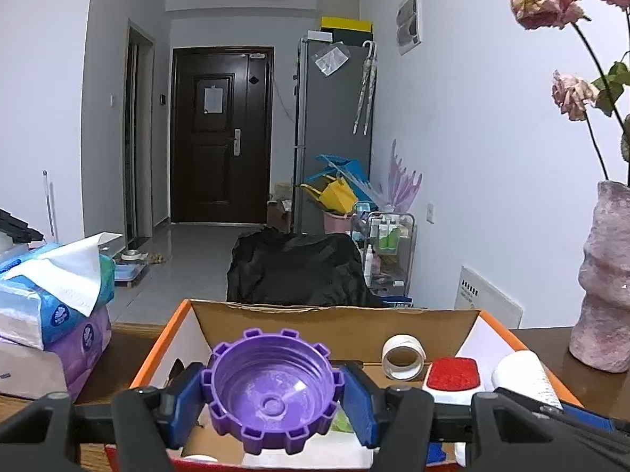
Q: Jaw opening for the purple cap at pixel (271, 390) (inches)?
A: 1.9 in
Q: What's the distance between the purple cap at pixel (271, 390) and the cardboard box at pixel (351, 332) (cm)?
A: 27.4 cm
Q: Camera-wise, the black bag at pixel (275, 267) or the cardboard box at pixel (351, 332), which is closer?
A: the cardboard box
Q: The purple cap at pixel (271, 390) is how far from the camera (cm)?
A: 15.0 cm
